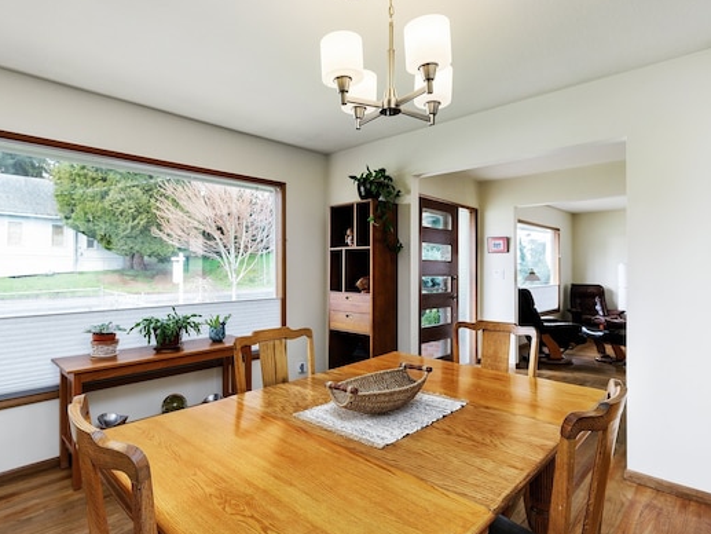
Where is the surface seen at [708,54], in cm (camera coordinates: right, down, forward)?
(193, -117, 239)

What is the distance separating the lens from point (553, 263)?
25.4 feet

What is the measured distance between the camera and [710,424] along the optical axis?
7.92 ft

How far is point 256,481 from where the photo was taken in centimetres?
100

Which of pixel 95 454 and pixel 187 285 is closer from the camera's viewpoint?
pixel 95 454

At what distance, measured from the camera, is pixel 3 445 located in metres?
2.31

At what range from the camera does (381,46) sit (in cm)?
220

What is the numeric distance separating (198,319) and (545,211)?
6154 millimetres

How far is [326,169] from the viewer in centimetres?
430

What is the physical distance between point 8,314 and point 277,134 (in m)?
2.42

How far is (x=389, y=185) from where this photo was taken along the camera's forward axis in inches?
144

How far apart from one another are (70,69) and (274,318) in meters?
2.46

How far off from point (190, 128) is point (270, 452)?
9.41 ft

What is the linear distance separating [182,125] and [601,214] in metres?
7.80

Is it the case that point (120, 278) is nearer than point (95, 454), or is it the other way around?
point (95, 454)

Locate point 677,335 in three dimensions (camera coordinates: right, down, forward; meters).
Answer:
(1.85, 0.39, 2.51)

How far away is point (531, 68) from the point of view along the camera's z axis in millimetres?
2529

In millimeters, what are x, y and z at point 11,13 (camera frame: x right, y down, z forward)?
(-1635, -1206, 1786)

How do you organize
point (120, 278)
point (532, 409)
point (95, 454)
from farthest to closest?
1. point (120, 278)
2. point (532, 409)
3. point (95, 454)

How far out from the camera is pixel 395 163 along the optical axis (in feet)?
12.4

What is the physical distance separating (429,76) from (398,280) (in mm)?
2582

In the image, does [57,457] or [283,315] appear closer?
[57,457]

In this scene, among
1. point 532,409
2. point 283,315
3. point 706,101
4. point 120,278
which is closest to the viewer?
point 532,409
